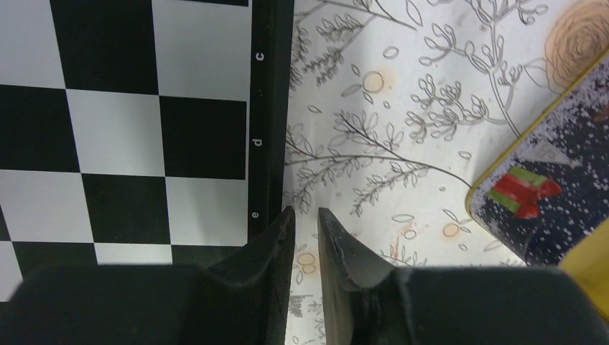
distance camera to the point at (294, 221) - 0.14 m
farther of the point at (33, 177) and the point at (411, 290) - the point at (33, 177)
the point at (290, 284) minus the point at (112, 97) depth - 0.04 m
distance from camera to the point at (271, 274) - 0.08 m
Distance (the point at (411, 290), the point at (33, 177)) - 0.17 m
the point at (235, 16) distance from viewpoint - 0.12 m
